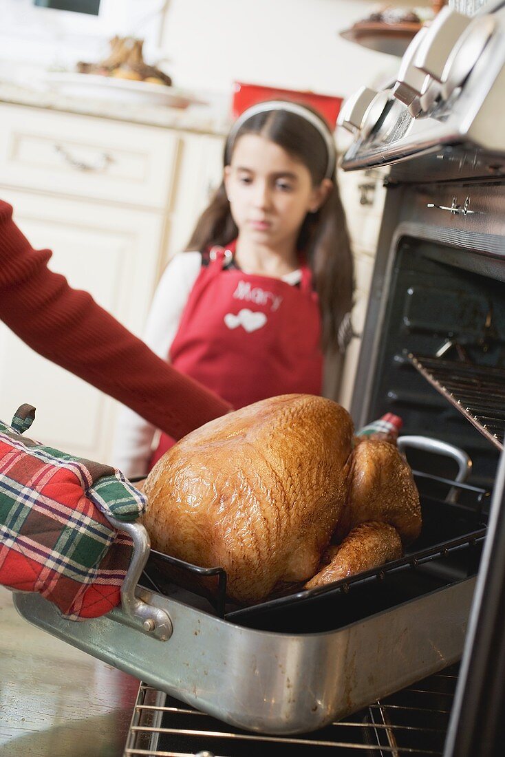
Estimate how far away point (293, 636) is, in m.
0.60
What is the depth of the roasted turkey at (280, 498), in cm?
72.8
